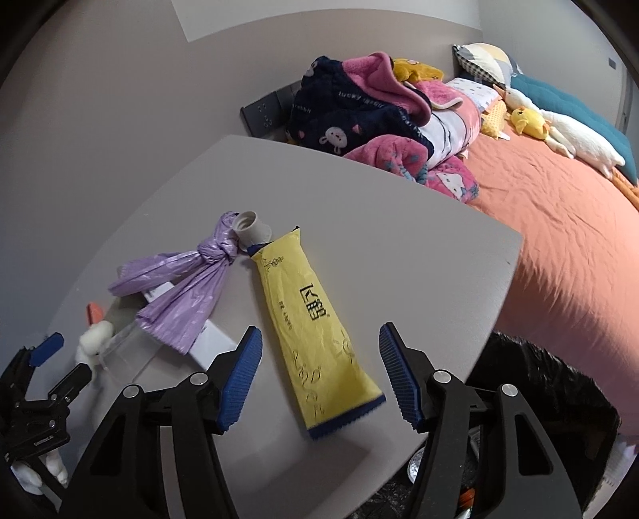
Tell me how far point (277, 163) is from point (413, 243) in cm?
20.4

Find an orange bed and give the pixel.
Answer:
[567,224]

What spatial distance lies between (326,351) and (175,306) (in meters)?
0.11

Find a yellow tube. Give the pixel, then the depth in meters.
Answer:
(316, 319), 0.147 meters

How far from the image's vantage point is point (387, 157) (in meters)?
0.30

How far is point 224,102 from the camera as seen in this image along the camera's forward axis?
362 mm

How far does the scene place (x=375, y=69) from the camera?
0.32 metres

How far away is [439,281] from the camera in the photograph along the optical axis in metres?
0.16

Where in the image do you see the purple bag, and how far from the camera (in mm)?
(188, 288), 168 mm

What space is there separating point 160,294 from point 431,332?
0.21 meters

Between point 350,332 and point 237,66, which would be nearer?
point 350,332

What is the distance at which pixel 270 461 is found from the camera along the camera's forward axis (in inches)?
4.61

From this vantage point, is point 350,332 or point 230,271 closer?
point 350,332

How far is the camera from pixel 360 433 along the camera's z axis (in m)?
0.12

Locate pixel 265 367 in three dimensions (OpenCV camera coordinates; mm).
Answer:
(-37, 67, 154)

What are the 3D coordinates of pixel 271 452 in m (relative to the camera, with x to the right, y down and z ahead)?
(-0.030, 0.116, 0.121)

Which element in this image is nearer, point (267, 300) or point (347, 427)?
point (347, 427)

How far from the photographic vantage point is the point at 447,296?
0.15 meters

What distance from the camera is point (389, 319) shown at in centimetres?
15.6

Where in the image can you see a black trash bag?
(539, 407)
